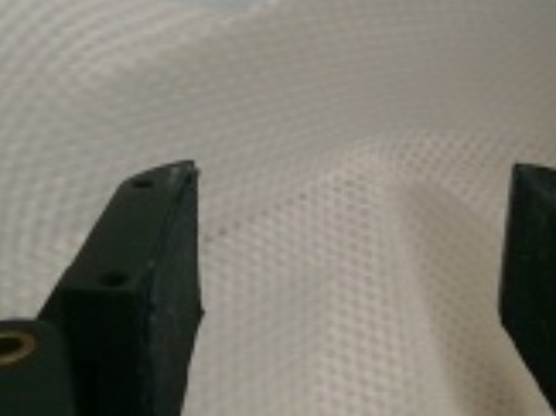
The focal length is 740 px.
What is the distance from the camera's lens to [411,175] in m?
0.218

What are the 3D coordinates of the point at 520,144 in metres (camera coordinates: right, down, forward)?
(0.069, -0.018, 0.212)

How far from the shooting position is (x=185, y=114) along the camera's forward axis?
7.19 inches

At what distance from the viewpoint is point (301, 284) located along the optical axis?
20.0cm

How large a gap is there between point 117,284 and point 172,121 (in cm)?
10.6

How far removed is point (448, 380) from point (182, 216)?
13.1cm

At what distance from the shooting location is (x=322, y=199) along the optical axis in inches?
8.32

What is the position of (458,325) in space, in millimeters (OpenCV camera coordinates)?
(53, 34, 215)

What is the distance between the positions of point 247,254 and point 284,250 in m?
0.011

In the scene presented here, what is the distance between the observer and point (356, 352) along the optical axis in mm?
194

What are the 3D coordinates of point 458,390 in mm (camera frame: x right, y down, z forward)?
(51, 52, 210)

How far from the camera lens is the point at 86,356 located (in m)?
0.077

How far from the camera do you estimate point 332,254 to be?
0.678 ft

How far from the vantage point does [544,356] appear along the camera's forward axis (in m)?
0.097

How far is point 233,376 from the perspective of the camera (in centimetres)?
17.6
